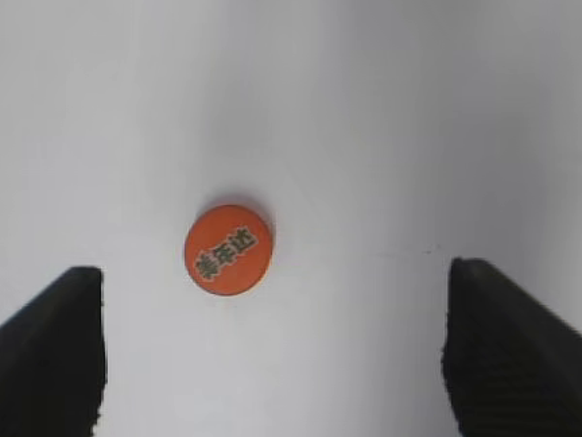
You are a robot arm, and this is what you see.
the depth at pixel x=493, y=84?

Depth: 21.0cm.

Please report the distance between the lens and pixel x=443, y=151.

Pixel x=443, y=151 sits about 21.4cm away.

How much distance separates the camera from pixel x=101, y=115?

It's 21.7cm away.

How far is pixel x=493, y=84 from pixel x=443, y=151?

2.6cm

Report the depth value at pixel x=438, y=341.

Close to 22.5cm.

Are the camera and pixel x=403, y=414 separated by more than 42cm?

No

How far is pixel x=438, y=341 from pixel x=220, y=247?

About 8.0cm apart.

